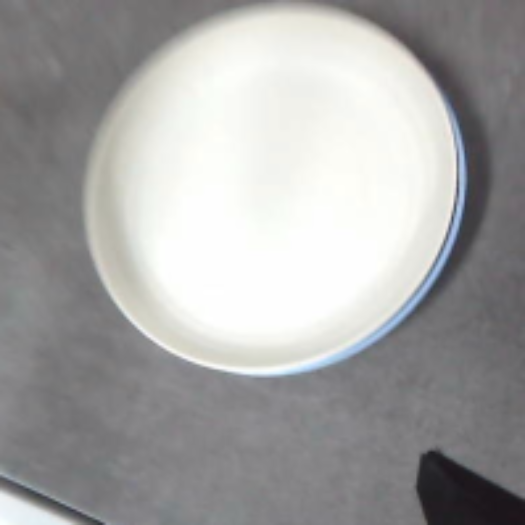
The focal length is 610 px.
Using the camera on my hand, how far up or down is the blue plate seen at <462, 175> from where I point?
Around 3.1 cm up, I think.

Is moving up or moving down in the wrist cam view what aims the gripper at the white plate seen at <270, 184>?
Looks like up.

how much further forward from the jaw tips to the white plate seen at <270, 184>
Approx. 25.6 cm.

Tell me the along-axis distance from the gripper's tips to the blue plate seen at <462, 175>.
20.6 cm.

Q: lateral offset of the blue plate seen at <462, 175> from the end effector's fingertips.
13.3 cm to the right, roughly.

